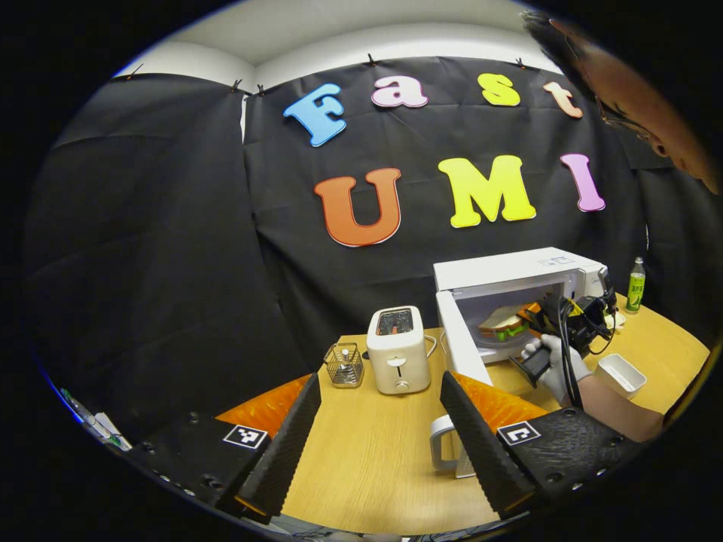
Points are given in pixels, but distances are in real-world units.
d(the spot at pixel (337, 425), the spot at pixel (420, 280)):
23.2 in
line length the spot at pixel (208, 366) to the spot at pixel (306, 367):
16.9 in
farther object (the spot at pixel (385, 153) | the spot at pixel (337, 425)):
the spot at pixel (385, 153)
the spot at pixel (391, 242) camera depth:
32.2 in
